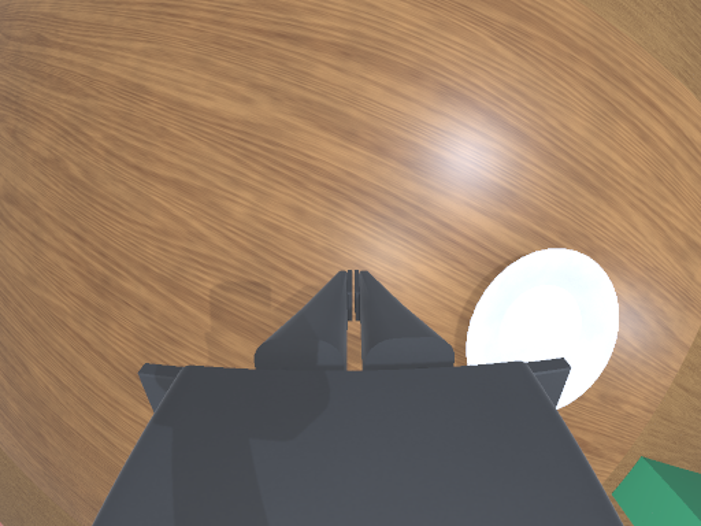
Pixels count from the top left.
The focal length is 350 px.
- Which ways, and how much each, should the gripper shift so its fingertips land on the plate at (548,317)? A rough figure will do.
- Right 7 inches, down 3 inches, forward 3 inches.
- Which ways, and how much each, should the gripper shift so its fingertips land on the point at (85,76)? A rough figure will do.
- Left 12 inches, up 7 inches, forward 7 inches.
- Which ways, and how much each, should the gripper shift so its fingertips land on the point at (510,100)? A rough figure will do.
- Right 5 inches, up 4 inches, forward 5 inches.
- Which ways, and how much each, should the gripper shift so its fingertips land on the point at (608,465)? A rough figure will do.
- Right 12 inches, down 10 inches, forward 1 inch.
